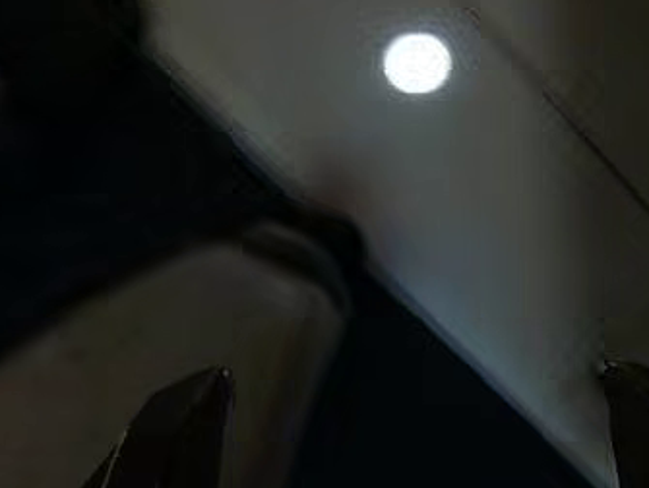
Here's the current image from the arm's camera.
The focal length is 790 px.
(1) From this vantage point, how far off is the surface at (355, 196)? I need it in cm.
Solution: about 58.7 cm
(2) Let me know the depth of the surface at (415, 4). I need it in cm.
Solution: about 56.8 cm
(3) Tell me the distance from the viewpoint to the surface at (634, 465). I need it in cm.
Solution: about 9.9 cm
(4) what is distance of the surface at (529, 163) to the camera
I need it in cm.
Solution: about 57.4 cm
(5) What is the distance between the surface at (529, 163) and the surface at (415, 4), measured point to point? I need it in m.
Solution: about 0.141 m
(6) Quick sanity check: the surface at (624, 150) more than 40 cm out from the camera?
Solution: yes
